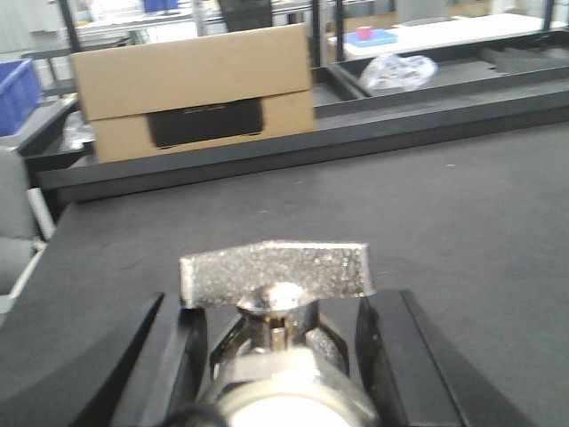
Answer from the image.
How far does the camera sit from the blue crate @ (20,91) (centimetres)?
155.6 cm

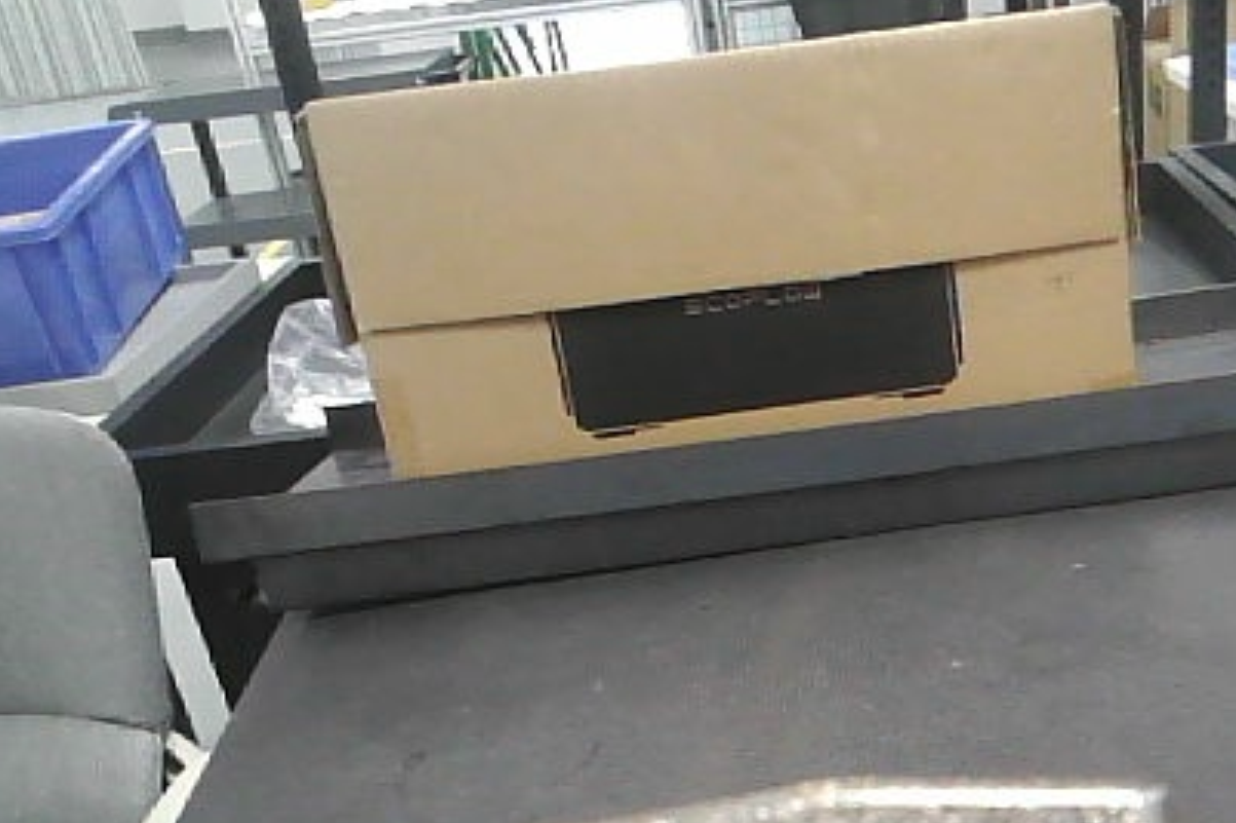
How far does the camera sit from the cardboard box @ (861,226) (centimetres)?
90.3 cm

